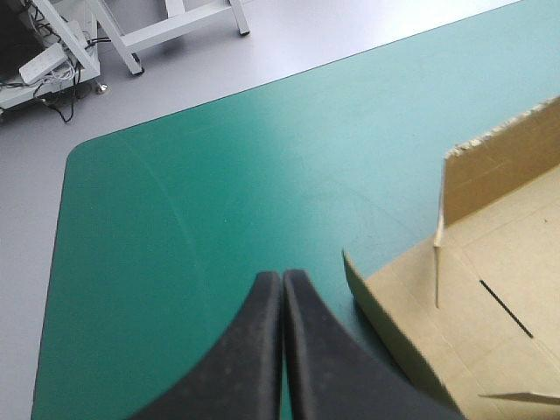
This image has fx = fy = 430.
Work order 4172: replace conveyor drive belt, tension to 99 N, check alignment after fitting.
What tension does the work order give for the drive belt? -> 99 N
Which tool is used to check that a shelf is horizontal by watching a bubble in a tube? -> A spirit level
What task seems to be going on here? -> Possibly handling or packing an open carton
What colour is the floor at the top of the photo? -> The floor is a pale grey.
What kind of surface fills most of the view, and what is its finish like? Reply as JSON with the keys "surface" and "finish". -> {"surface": "tabletop", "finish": "smooth"}
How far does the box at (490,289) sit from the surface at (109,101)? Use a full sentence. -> The surface at (109,101) and the box at (490,289) are 216 cm apart.
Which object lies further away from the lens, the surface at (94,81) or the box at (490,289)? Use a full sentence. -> Ranking the surface at (94,81) and the box at (490,289) by depth, the farther comes out as the surface at (94,81).
